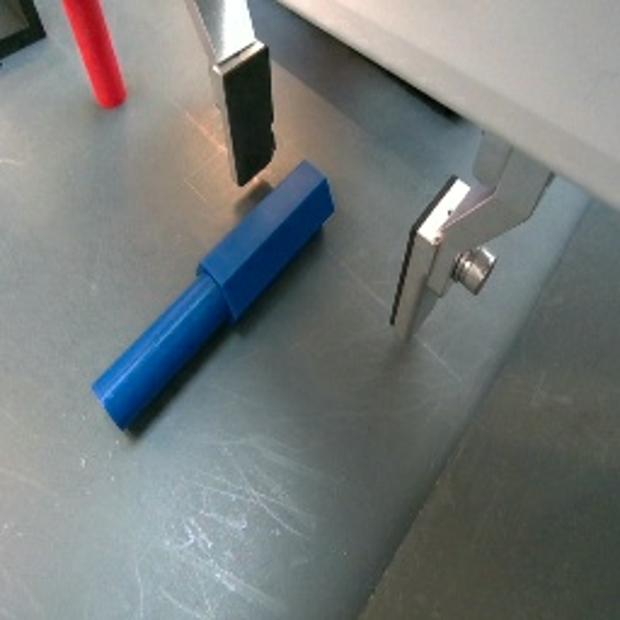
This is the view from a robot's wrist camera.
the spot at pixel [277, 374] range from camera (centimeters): 13.6
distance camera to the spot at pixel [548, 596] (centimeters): 7.7
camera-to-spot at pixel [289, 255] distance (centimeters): 14.4
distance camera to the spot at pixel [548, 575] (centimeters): 8.0
